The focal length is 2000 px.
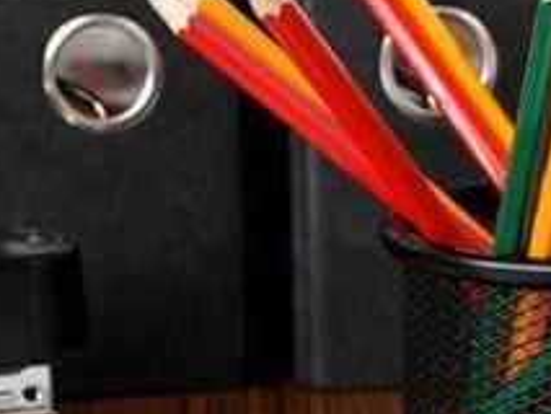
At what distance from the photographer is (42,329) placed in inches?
23.1

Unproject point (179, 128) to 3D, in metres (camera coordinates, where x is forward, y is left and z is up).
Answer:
(0.68, 0.03, 0.03)

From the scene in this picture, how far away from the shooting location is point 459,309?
552mm

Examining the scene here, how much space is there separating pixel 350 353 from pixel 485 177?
9 cm

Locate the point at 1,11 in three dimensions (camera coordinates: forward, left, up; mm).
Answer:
(662, 91, 64)

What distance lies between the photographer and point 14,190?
0.68 m

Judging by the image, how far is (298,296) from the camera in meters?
0.70

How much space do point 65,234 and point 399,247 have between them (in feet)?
0.54

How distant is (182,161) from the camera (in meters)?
0.69

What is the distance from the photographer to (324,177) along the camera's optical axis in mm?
683

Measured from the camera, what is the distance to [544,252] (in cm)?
55

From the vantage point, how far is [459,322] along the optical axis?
551mm

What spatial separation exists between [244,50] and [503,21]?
0.13 meters

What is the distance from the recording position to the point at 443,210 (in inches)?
22.3

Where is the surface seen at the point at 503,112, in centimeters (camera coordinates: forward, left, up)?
(61, -7, 3)
